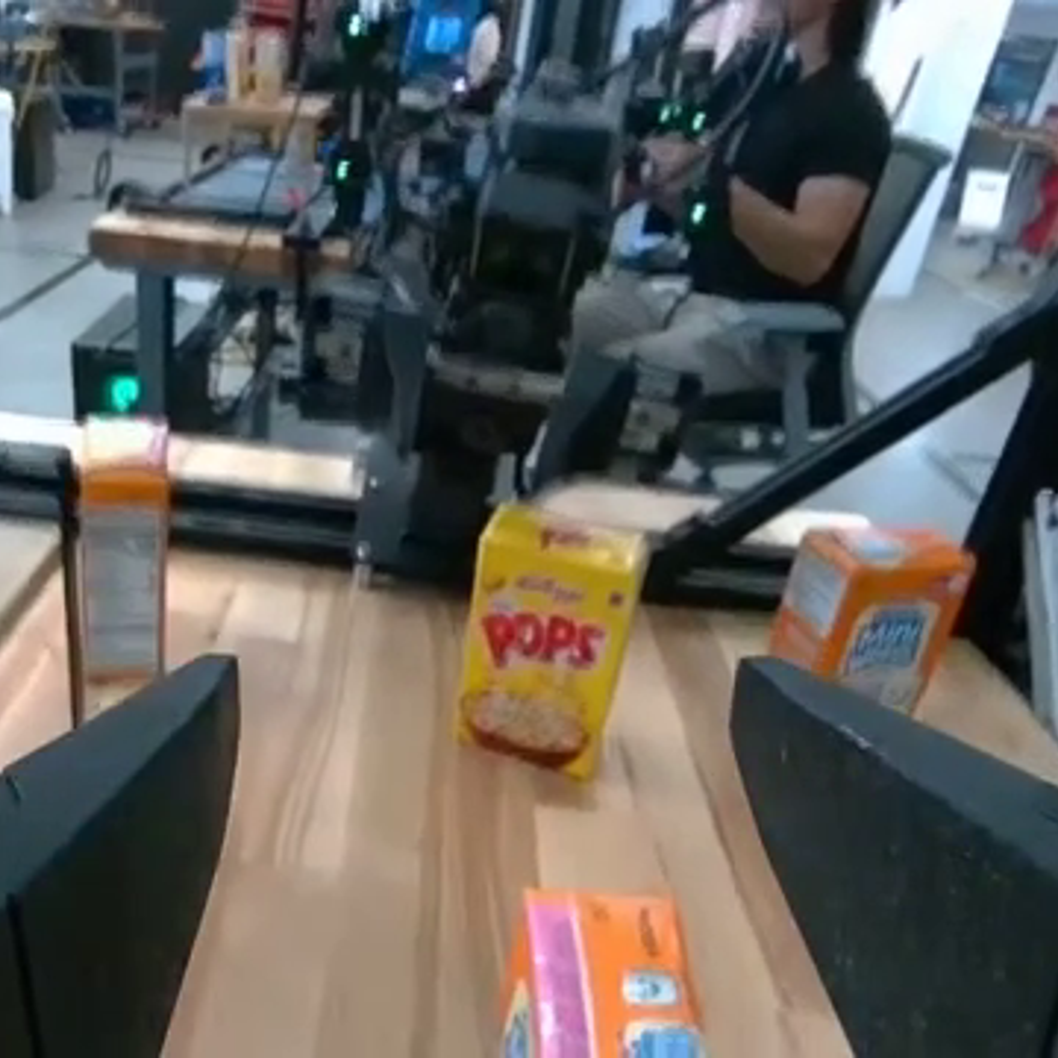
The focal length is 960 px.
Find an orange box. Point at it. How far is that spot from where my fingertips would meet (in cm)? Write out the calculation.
Where the fingertips would meet: at (500, 704), depth ~ 11.0 cm
Orange box: at (880, 577), depth ~ 45.7 cm
Ahead = object depth - fingertip depth = 45.7 - 11.0 = 34.7 cm
Right of the fingertips ~ 21.6 cm
Down from the fingertips ~ 0.0 cm
Total distance = sqrt(ahead**2 + right**2 + down**2) = sqrt(34.7**2 + 21.6**2 + 0.0**2) = 40.9 cm
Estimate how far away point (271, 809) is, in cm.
44.2
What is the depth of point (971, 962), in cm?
6.8
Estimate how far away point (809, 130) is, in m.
1.722
